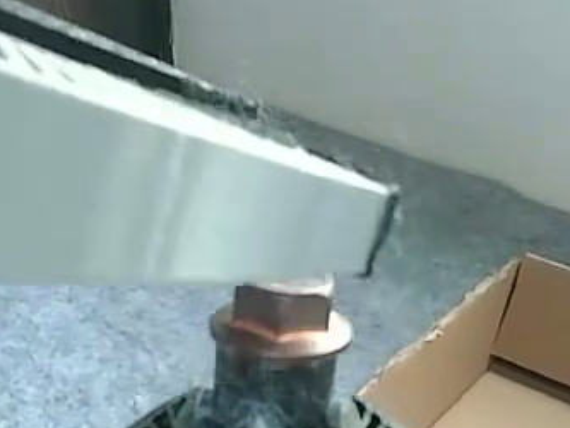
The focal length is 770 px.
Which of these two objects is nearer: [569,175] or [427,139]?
[569,175]

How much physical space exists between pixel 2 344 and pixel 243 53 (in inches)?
15.97

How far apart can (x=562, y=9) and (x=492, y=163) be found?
0.114 metres

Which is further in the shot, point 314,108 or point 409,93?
point 314,108

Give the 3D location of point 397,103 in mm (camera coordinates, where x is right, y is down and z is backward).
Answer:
(87, -84, -593)

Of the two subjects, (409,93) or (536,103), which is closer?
(536,103)

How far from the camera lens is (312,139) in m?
0.622

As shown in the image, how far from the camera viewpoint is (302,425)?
0.104 meters

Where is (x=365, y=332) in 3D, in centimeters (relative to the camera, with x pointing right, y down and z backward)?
(4.0, 5.9, -38.1)

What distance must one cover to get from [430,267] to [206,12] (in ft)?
1.287

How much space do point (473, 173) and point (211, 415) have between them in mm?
480

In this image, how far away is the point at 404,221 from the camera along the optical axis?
49.1cm

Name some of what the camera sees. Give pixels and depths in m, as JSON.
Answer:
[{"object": "copper bolt", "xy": [283, 319], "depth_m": 0.101}]

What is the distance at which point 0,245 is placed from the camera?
0.065m

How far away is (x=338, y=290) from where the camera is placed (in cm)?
41.5

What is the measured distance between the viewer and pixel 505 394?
1.098 feet

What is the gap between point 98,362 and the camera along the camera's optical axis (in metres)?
0.359

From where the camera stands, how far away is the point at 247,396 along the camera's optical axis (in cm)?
10.2
